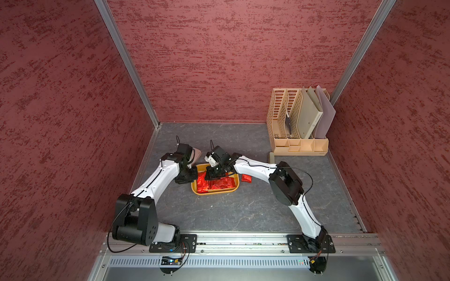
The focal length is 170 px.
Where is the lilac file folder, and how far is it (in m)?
(323, 129), 1.026 m
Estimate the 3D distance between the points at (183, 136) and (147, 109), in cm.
30.3
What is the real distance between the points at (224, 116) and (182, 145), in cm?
56.7
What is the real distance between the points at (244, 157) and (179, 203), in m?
0.445
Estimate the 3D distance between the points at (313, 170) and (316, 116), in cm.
32.9
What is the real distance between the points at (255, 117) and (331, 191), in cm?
65.8
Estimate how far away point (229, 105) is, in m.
1.151
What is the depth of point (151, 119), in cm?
120.1
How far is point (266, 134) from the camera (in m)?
1.176
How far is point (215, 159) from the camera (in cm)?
78.4
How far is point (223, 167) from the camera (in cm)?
75.0
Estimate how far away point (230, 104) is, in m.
1.149
